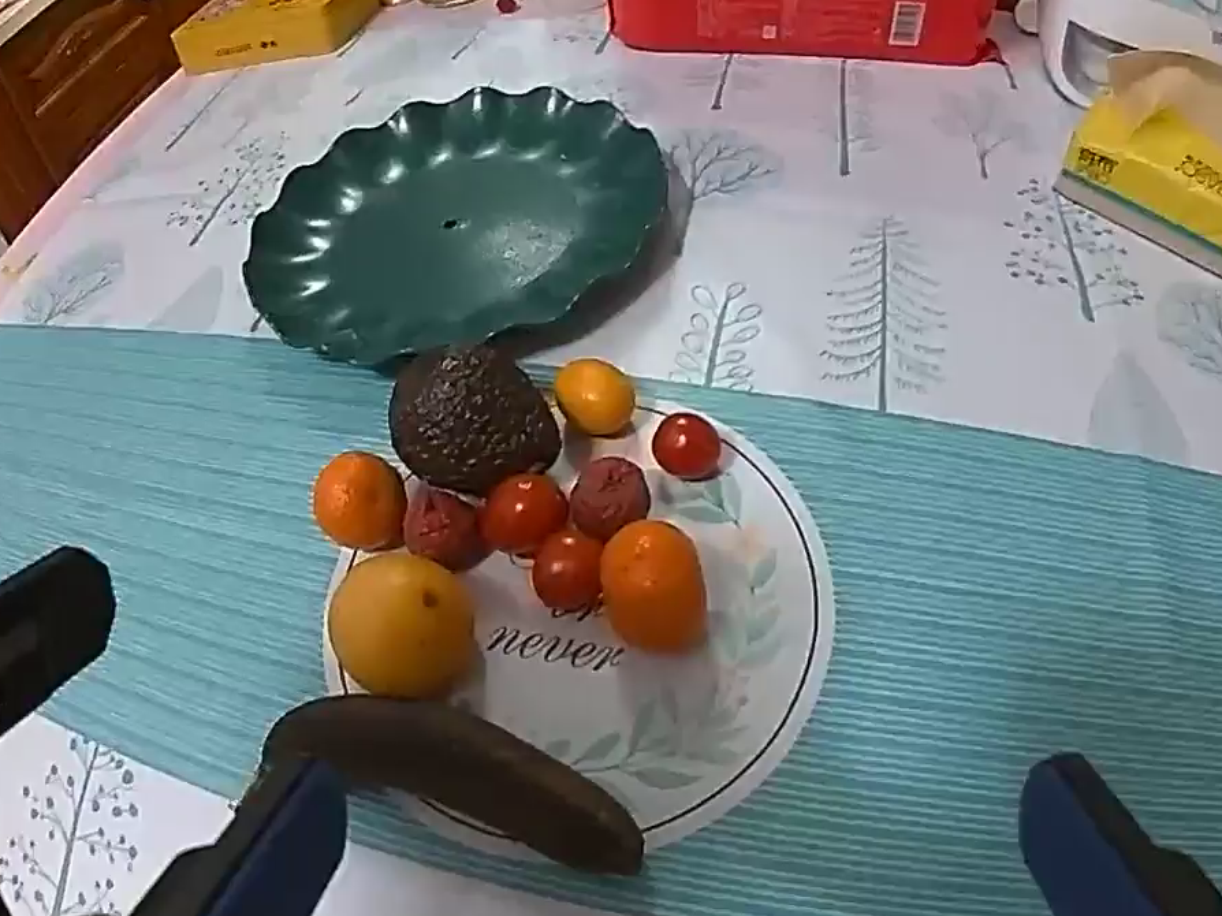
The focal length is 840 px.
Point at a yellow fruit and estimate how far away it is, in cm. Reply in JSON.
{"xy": [402, 618], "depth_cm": 27.0}
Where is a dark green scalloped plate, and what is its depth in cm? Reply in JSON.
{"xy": [470, 218], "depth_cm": 43.8}
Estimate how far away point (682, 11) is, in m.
0.512
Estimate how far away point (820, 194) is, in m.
0.450
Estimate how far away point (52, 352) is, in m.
0.414
